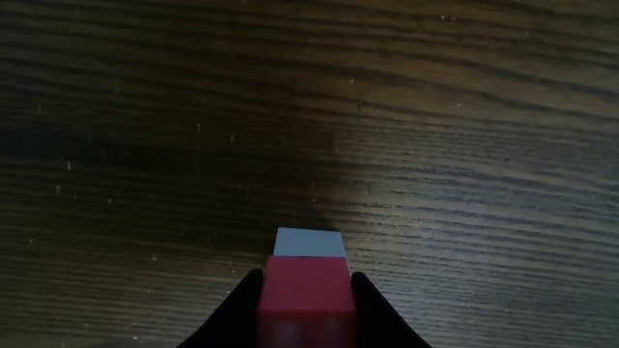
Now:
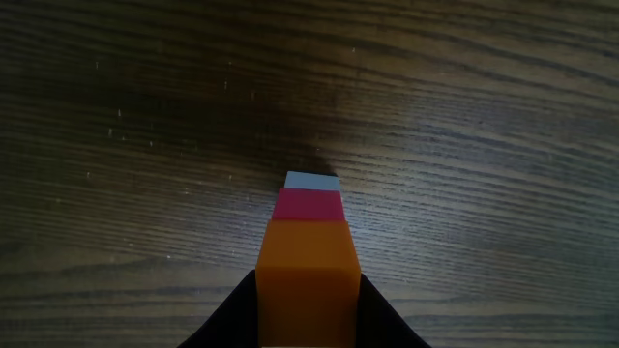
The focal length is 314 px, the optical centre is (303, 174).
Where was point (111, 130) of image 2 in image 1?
[59, 186]
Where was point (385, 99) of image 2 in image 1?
[392, 137]
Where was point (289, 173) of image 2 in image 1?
[280, 230]
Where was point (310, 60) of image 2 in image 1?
[301, 94]
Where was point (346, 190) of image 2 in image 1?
[351, 248]
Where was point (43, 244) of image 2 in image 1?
out of view
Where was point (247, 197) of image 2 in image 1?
[229, 261]
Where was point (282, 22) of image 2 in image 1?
[265, 51]
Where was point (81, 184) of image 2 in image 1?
[22, 253]
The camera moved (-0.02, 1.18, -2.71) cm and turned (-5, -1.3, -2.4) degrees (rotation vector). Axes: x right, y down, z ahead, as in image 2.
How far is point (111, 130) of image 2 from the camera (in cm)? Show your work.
Same point in image 1: (59, 186)
Lens distortion: small
With the camera's turn undone = (59, 186) rotated by (5, 1.3, 2.4) degrees = (70, 149)
Shift in x = 70 - 111 = -41 px
Pixels from centre = 70 - 303 = -233 px
Depth = (focal length * move right - pixels from centre * move ahead) / shift = (314 * (-0.02) - (-233) * (-2.71)) / (-41) = (-6.28 - 631.43) / (-41) = -637.71 / (-41) = 15.6 cm
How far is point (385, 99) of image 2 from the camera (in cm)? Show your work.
Same point in image 1: (392, 137)
Lens distortion: small
With the camera's turn undone = (392, 137) rotated by (5, 1.3, 2.4) degrees = (403, 113)
Shift in x = 403 - 385 = 18 px
Pixels from centre = 403 - 303 = 100 px
Depth = (focal length * move right - pixels from centre * move ahead) / shift = (314 * (-0.02) - 100 * (-2.71)) / 18 = (-6.28 - (-271)) / 18 = 264.72 / 18 = 14.7 cm
